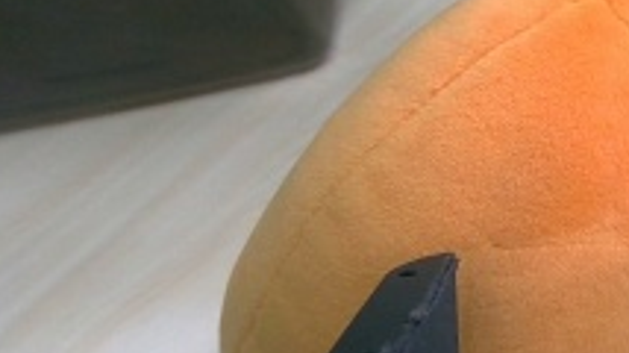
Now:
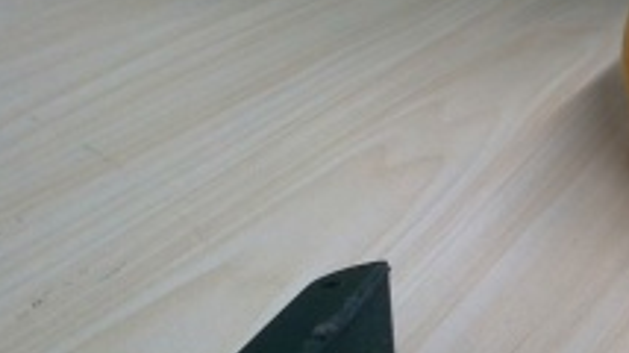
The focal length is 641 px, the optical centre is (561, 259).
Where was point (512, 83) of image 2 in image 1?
[206, 317]
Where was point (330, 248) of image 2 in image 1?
out of view
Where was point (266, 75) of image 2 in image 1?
out of view
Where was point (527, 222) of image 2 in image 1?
out of view
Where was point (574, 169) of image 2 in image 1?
out of view
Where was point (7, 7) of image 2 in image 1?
out of view
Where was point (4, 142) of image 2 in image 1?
out of view
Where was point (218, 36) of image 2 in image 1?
out of view
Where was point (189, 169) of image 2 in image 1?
out of view
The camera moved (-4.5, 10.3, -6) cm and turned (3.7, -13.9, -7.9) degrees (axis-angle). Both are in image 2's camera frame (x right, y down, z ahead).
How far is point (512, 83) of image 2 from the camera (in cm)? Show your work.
In image 1: (206, 317)
Lens distortion: small
With the camera's turn undone = (206, 317) rotated by (-3.7, 13.9, 7.9) degrees = (380, 317)
Shift in y = 317 - 83 = 234 px
Pixels from centre = 317 - 259 = 58 px
Depth = (focal length × move down - pixels from centre × move ahead) / shift = (641 × 10.3 - 58 × (-6)) / 234 = (6602.3 - (-348)) / 234 = 6950.3 / 234 = 29.7 cm
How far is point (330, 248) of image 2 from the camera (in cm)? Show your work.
In image 1: out of view, so can't triangulate
Depth by eye ≈ 21.6 cm
